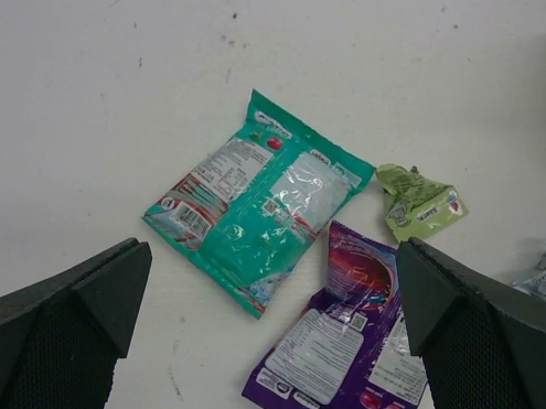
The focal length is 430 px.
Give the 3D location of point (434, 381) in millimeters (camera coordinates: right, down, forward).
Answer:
(43, 47, 112)

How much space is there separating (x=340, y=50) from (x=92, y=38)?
0.263 metres

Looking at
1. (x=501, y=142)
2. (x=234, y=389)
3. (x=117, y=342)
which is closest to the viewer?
(x=117, y=342)

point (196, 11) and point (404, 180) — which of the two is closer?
point (404, 180)

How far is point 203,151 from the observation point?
0.417 m

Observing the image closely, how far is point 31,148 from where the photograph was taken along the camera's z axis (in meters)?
0.408

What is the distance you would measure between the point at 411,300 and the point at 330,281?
0.233m

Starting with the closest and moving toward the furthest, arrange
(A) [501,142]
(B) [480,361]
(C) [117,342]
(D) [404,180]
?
(B) [480,361] < (C) [117,342] < (D) [404,180] < (A) [501,142]

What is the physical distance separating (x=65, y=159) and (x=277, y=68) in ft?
0.745

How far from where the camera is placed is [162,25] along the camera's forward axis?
1.513 ft

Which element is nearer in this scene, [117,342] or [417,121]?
[117,342]

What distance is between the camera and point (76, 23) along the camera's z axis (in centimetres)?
45.6

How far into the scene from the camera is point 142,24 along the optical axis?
460 millimetres

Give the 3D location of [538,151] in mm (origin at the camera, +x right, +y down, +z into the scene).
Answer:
(281, -56, 439)

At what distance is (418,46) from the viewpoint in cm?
47.3

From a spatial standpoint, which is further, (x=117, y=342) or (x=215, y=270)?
(x=215, y=270)

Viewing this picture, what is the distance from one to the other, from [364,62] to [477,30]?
0.149 meters

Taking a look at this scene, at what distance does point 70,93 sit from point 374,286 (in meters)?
0.343

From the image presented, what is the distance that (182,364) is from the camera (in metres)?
0.355

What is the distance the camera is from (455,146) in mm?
435

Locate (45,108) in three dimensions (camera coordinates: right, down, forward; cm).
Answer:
(-22.0, -9.3, 42.2)

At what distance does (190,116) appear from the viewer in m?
0.428
